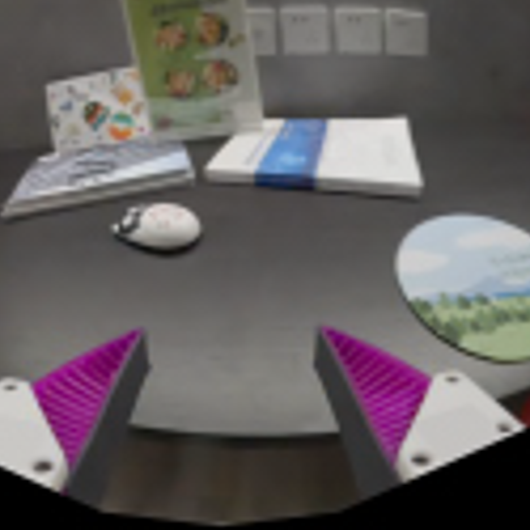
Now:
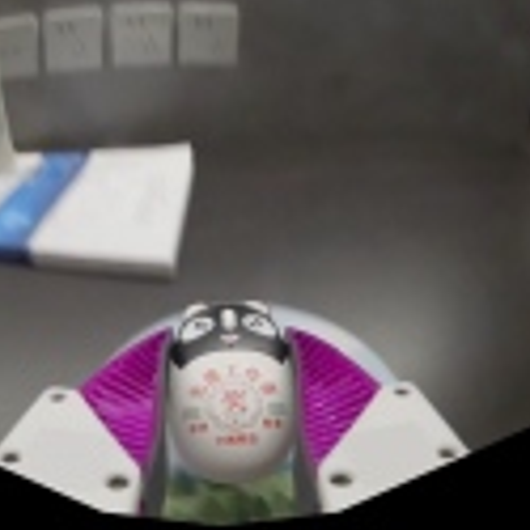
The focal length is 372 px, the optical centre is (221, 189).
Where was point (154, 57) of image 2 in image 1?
[369, 47]
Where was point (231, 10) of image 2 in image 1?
[421, 14]
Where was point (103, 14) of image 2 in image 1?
[328, 11]
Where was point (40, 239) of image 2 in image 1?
[320, 171]
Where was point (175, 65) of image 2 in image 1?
[384, 54]
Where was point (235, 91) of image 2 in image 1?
[426, 77]
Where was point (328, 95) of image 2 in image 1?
[490, 84]
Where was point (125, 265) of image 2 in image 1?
[389, 187]
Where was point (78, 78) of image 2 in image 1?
[309, 60]
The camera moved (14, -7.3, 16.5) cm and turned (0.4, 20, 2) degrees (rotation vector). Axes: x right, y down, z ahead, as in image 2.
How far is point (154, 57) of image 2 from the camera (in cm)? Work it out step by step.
In image 1: (369, 47)
Lens distortion: too large to triangulate
Depth ~ 53.4 cm
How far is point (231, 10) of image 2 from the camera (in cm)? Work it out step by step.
In image 1: (421, 14)
Lens distortion: too large to triangulate
Depth ~ 52.7 cm
